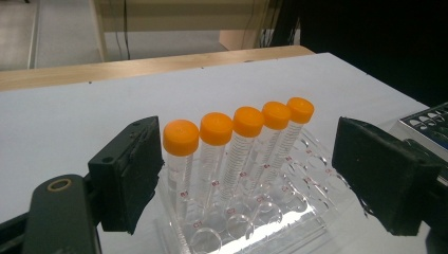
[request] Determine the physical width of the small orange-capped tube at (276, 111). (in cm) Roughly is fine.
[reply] 2 centimeters.
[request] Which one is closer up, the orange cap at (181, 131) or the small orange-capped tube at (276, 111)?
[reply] The orange cap.
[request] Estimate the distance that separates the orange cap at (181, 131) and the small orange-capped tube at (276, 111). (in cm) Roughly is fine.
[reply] 7 centimeters.
